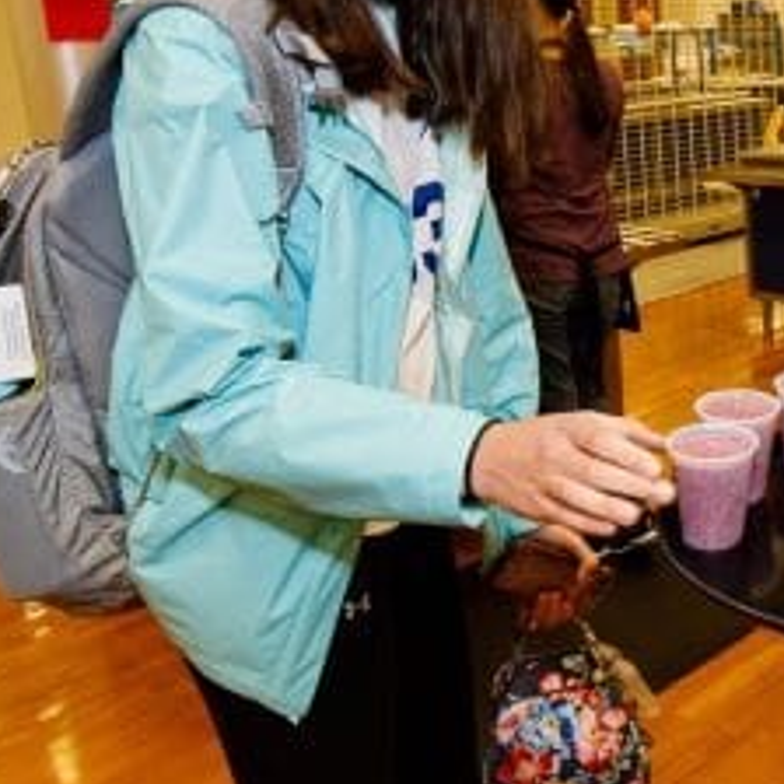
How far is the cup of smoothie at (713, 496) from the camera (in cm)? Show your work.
Edge pixels: (713, 422), (713, 554)
Actual size ~ 13.1 cm
Size in pixels = 554 - 422 = 132 px
Focal length ~ 1030 px
Distance = focal length * actual size / size in pixels = 1030 * 13.1 / 132 = 102.2 cm
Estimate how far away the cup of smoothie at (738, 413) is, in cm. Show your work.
Edge pixels: (699, 396), (764, 497)
Actual size ~ 13.0 cm
Size in pixels = sqrt((764 - 699)**2 + (497 - 396)**2) = 120 px
Distance = focal length * actual size / size in pixels = 1030 * 13.0 / 120 = 111.6 cm
